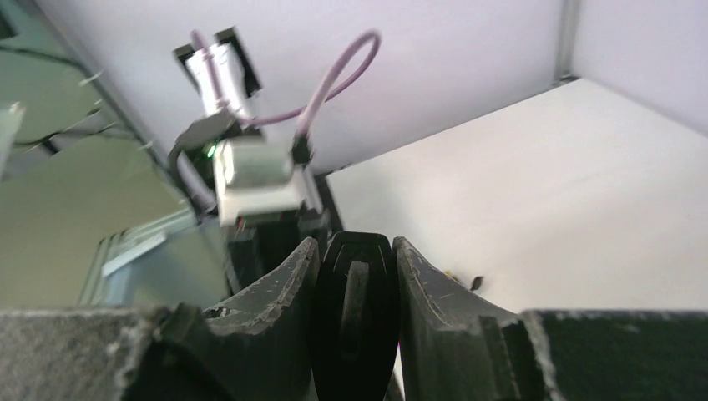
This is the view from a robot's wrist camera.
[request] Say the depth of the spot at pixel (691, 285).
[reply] 492 mm
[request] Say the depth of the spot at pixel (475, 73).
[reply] 907 mm
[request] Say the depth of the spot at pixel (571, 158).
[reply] 718 mm
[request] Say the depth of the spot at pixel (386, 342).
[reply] 117 mm
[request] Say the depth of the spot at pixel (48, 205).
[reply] 1211 mm
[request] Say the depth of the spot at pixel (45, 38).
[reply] 608 mm
